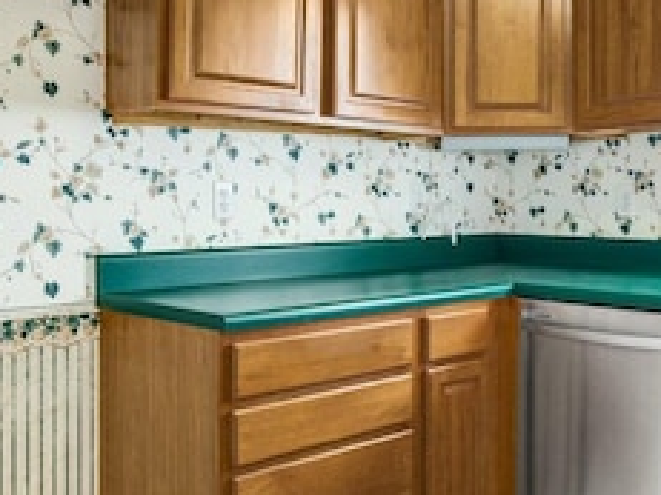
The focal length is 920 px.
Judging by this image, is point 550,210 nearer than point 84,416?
No

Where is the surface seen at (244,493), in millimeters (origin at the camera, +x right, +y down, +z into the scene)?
(-185, 572, 2263)

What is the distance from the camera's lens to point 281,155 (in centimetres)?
304

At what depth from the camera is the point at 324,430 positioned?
7.86 ft

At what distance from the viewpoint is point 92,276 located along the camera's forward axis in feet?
8.70

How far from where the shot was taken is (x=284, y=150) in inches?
120

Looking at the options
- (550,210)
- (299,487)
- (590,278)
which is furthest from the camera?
(550,210)

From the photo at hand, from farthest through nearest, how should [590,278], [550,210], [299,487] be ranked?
[550,210], [590,278], [299,487]

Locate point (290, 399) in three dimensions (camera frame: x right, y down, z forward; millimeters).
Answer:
(-84, 367, 2325)

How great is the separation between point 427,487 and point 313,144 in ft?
3.86

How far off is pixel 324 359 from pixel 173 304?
0.39m

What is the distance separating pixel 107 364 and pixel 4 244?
1.38ft

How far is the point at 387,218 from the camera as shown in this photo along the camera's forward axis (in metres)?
3.35

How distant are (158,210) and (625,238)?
1.61 m

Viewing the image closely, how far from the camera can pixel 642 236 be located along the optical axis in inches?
124

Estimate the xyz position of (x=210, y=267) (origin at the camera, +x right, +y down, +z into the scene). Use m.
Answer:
(-0.34, 0.05, 2.85)

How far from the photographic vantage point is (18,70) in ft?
8.22

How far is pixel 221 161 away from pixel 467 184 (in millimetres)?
1117

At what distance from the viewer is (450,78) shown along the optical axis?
3032 mm

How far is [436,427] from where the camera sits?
8.70ft

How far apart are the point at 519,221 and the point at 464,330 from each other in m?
1.05

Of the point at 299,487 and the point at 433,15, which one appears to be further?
the point at 433,15
